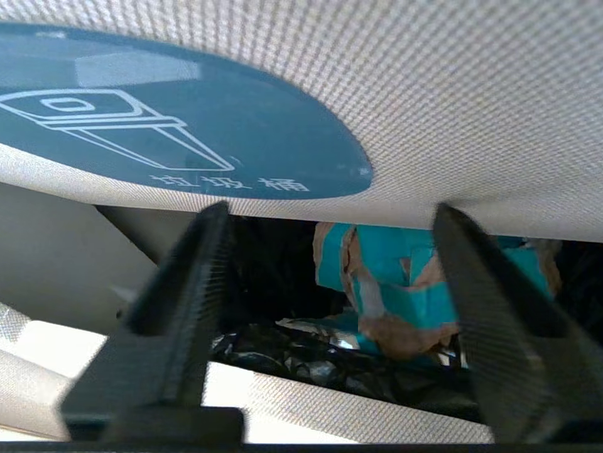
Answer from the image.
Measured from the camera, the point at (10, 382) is 0.26 m away.
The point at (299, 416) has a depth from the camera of 0.15 m.
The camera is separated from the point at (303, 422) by 0.15 m.
